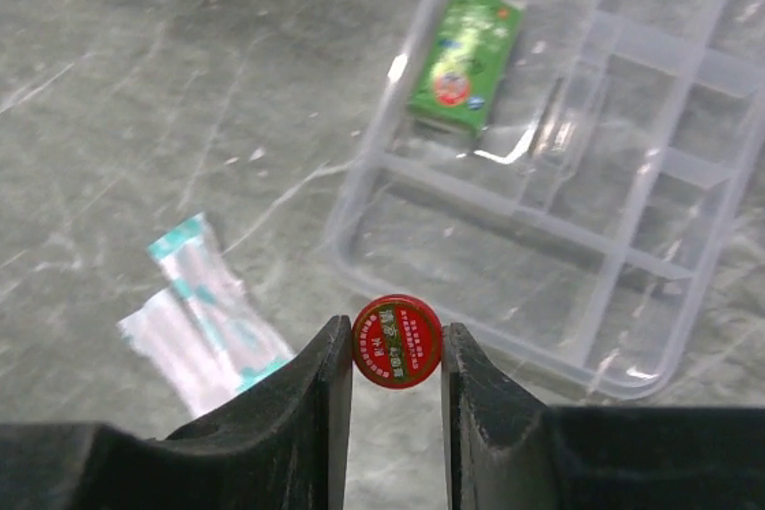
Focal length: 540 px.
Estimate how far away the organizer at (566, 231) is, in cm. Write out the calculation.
Real span: about 17.1 cm
Opposite edges: (401, 53), (743, 187)
Apparent span = sqrt((743 - 401)^2 + (187 - 53)^2) = 367 px
Depth = focal length * real span / apparent span = 540 * 17.1 / 367 = 25.2 cm
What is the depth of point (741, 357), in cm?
23.9
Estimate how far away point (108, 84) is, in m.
0.270
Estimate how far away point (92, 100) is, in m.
0.270
